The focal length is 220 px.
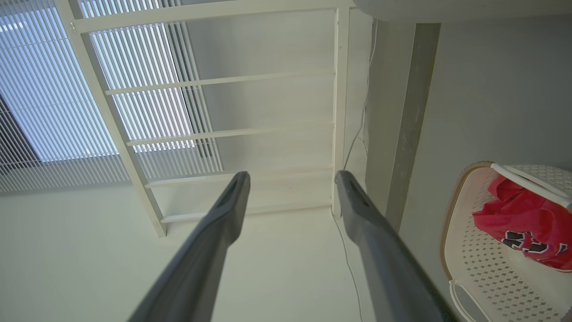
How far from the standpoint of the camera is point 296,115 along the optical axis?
1.103 meters

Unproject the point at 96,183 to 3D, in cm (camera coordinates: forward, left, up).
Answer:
(121.7, 108.5, -13.1)

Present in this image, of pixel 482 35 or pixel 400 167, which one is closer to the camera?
pixel 482 35

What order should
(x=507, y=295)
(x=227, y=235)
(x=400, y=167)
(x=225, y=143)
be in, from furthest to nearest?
(x=225, y=143), (x=400, y=167), (x=507, y=295), (x=227, y=235)

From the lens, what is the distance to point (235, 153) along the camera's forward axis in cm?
114.3

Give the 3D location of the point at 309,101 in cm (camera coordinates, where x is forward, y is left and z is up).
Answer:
(107.4, -11.6, 28.9)

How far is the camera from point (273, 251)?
1.038 metres

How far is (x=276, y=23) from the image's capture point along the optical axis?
36.12 inches

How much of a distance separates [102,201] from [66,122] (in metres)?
0.443

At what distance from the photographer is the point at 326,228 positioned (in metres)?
1.056

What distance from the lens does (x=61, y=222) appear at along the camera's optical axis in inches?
45.24

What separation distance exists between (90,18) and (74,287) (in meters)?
1.223

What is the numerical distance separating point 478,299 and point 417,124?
19.91 inches

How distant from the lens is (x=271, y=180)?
1132 millimetres

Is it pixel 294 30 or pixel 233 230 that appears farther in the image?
pixel 294 30

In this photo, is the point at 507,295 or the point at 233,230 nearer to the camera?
the point at 233,230

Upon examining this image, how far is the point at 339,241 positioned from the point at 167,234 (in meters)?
0.865

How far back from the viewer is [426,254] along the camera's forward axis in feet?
2.534

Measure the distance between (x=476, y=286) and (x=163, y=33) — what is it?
3.761 ft

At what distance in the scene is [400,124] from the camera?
2.399 ft

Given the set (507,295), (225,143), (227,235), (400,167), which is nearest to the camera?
(227,235)

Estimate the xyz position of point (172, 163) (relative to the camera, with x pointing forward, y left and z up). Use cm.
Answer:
(104.8, 54.6, -1.4)

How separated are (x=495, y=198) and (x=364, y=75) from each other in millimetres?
745
